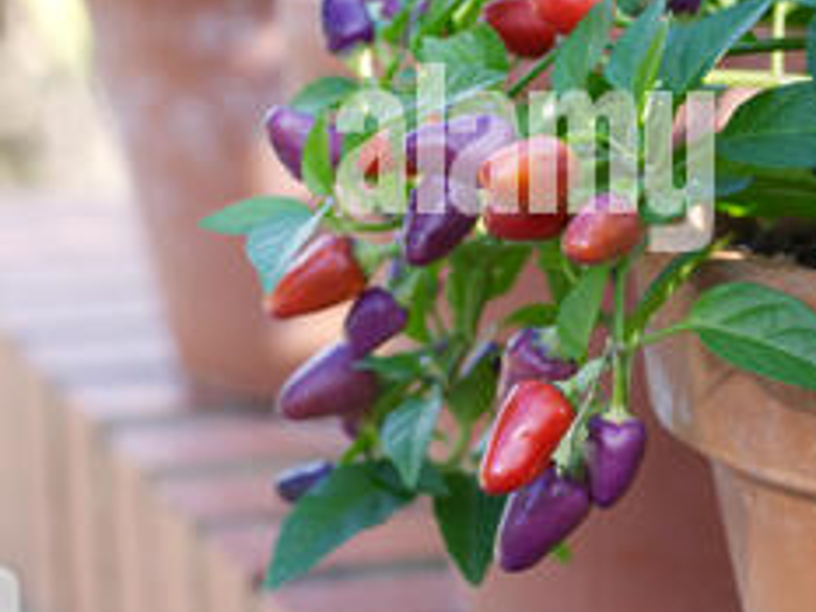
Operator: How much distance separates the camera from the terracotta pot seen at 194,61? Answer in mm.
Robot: Somewhere near 1499 mm.
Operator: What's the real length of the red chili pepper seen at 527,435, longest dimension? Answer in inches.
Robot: I'd guess 1.1 in.
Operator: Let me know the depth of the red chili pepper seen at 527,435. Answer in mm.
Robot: I'd estimate 806 mm.
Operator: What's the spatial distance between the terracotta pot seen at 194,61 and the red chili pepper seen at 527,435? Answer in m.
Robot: Roughly 0.714 m in a straight line.
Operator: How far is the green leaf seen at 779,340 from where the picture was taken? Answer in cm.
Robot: It's roughly 82.9 cm from the lens.
